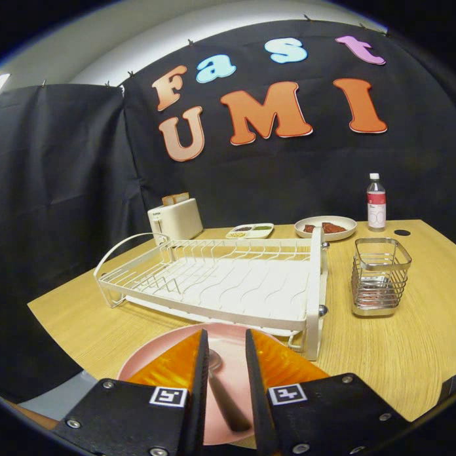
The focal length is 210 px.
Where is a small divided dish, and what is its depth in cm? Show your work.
Location: (250, 230)
Opposite edges: (228, 232), (273, 230)
Span in the image = √((273 - 228)² + (232 - 230)²) = 45 px
Real span ≈ 15.8 cm
Depth = focal length · real span / span in the image = 210 · 15.8 / 45 = 73.7 cm
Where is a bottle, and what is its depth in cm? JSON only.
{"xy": [376, 203], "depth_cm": 49.0}
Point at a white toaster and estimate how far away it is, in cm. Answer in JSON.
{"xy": [175, 218], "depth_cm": 71.4}
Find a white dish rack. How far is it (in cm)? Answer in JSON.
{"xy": [216, 282], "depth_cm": 42.5}
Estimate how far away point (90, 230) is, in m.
0.94
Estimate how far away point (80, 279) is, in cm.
62.4
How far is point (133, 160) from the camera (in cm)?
108.6
